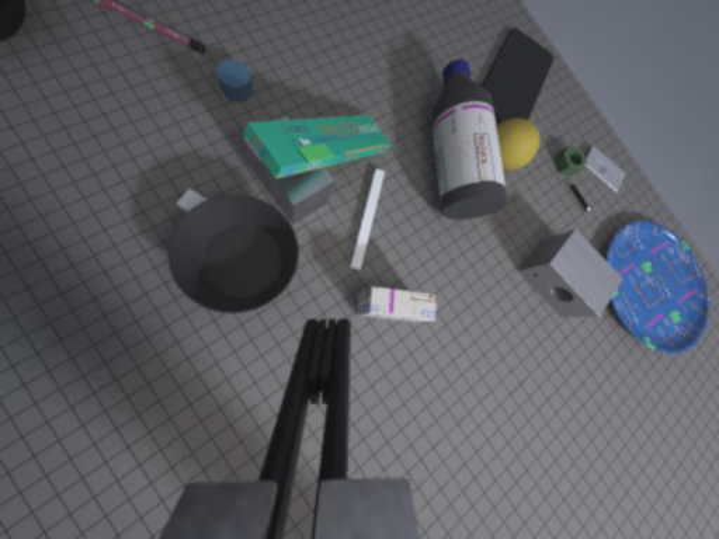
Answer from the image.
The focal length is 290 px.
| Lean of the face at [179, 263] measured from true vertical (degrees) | 24 |
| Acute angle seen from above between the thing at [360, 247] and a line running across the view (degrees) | 76 |
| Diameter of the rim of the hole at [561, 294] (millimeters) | 23 |
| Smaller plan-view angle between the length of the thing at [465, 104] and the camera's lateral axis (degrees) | 87 |
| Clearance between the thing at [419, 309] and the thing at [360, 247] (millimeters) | 22 |
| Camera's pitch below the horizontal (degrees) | 73 |
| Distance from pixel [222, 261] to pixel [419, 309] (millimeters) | 183 |
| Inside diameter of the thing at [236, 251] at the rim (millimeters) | 98 |
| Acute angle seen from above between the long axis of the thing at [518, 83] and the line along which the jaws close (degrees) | 61 |
